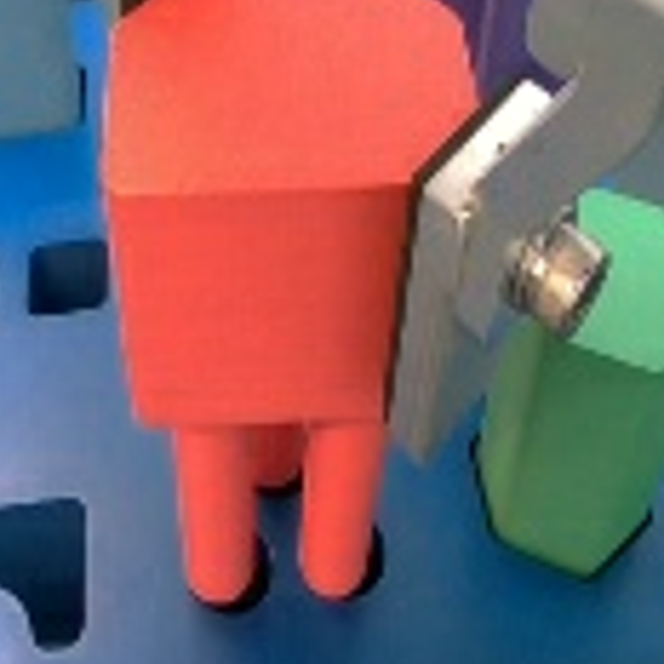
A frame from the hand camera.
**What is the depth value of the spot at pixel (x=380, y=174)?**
124 mm

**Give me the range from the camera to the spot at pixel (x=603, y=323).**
178 mm

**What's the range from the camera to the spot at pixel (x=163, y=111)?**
130 mm

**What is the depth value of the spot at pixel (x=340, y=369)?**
144 mm

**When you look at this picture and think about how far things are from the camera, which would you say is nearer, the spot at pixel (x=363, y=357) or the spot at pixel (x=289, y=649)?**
The spot at pixel (x=363, y=357)

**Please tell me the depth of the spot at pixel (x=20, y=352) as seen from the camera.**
238 mm

